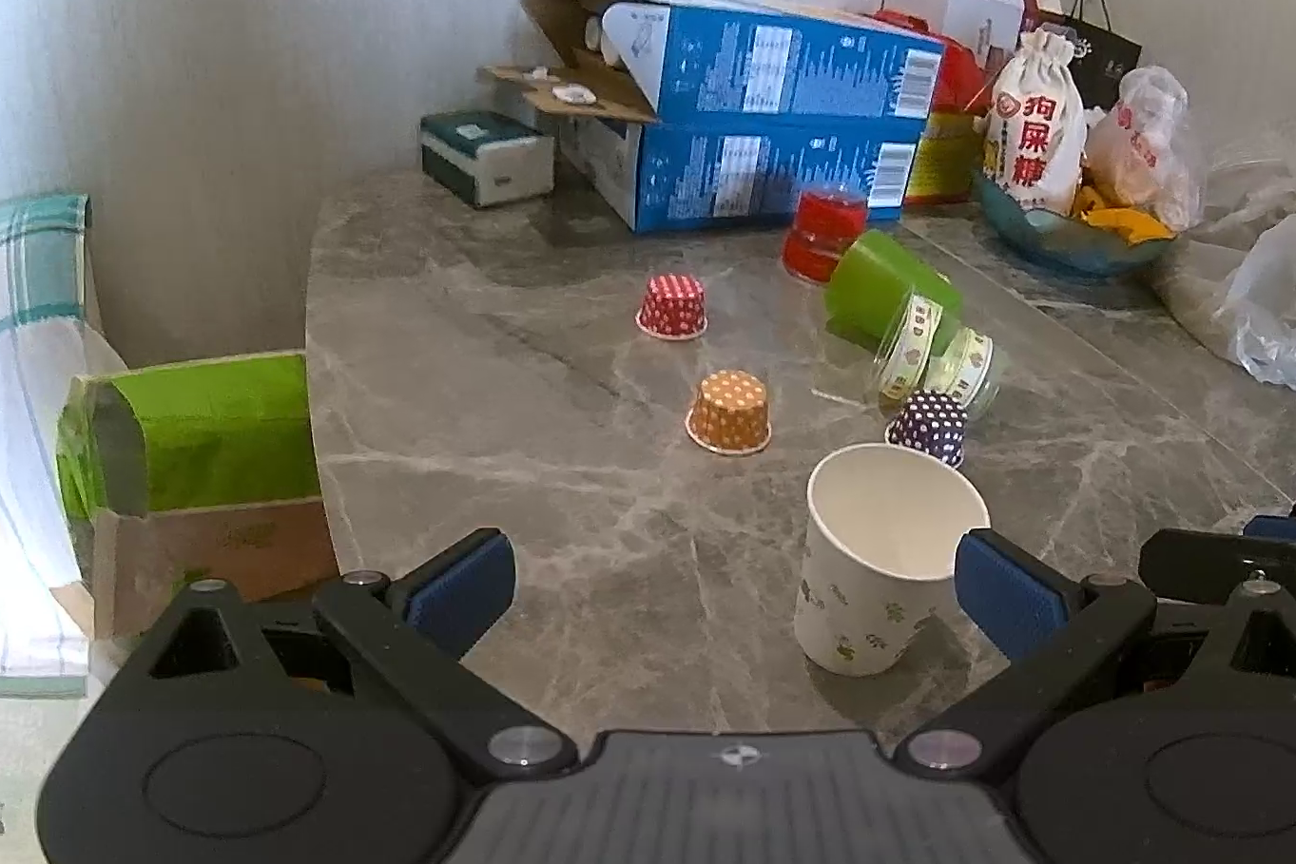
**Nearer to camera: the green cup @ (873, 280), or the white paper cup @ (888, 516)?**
white paper cup

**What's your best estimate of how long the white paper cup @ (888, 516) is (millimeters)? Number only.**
98

